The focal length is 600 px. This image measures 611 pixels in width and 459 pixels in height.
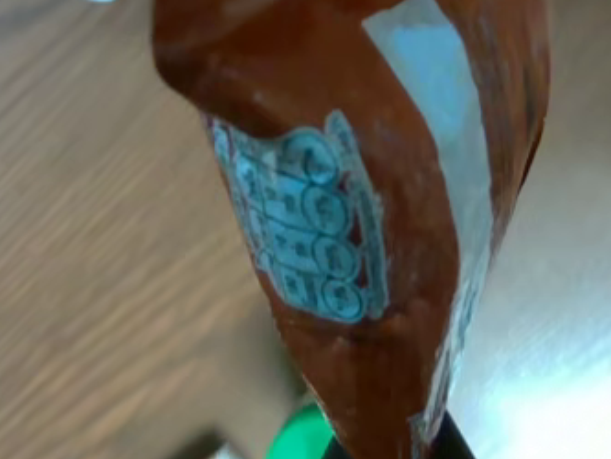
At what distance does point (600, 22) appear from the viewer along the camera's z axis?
304mm

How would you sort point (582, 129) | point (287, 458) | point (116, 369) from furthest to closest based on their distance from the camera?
point (116, 369)
point (582, 129)
point (287, 458)

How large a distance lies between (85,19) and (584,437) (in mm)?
390

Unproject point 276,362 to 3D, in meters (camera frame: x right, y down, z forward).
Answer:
(-0.017, 0.081, 0.367)

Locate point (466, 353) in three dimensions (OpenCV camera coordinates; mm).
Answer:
(93, 72, 334)

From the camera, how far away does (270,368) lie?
0.368 m

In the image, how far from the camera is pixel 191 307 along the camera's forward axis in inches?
14.96

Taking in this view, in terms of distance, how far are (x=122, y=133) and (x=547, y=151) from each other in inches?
10.09

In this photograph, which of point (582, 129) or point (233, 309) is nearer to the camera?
point (582, 129)

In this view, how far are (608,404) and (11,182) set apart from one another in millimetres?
391

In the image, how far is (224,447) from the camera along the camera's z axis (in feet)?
1.246

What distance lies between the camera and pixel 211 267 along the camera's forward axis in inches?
14.75

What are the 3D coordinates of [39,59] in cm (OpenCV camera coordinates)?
(-16.6, -10.7, 40.0)

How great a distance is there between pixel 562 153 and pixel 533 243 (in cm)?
5.2

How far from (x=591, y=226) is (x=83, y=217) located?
0.308m

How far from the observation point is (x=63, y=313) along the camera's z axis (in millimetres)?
405

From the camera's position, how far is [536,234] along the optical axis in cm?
32.0

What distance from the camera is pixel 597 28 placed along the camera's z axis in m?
0.304

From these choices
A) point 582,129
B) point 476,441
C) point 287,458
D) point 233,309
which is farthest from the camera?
point 233,309

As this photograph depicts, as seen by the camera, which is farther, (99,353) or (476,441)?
(99,353)

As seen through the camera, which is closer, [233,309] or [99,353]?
[233,309]

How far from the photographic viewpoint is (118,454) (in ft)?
1.315

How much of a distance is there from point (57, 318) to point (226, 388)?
4.77 inches
